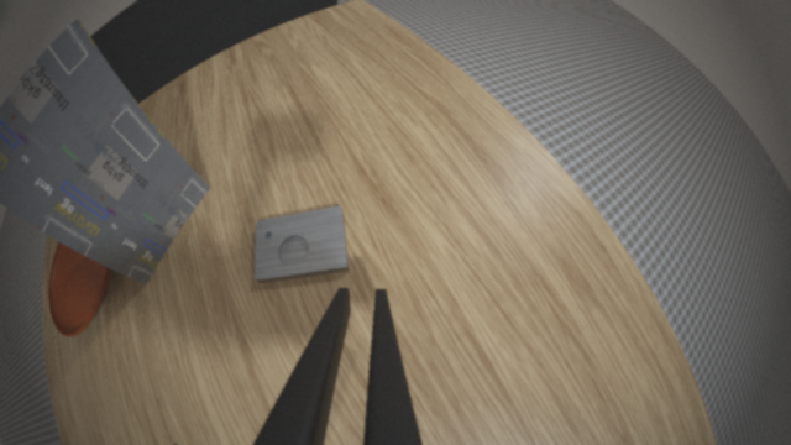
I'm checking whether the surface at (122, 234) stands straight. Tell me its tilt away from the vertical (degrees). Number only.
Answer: 0
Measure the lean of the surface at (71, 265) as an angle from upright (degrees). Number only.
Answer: 90
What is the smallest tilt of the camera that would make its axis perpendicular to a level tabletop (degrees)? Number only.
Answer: 26
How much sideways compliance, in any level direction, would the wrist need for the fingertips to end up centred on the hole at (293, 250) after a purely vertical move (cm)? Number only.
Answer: 6
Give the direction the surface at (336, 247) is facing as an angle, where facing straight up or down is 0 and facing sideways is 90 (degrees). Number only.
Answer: 0
